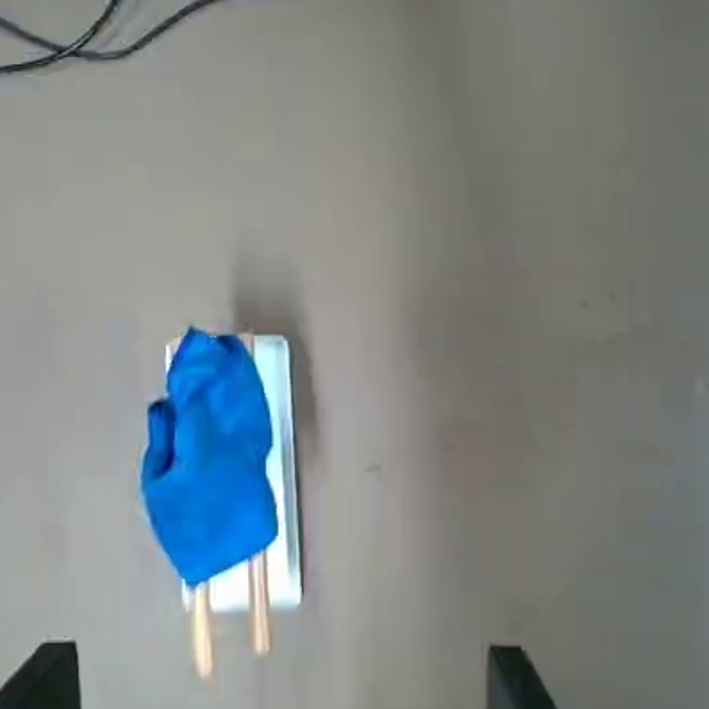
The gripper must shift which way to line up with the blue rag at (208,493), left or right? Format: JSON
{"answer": "left"}
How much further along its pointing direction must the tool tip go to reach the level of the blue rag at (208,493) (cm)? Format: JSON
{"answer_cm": 28.5}
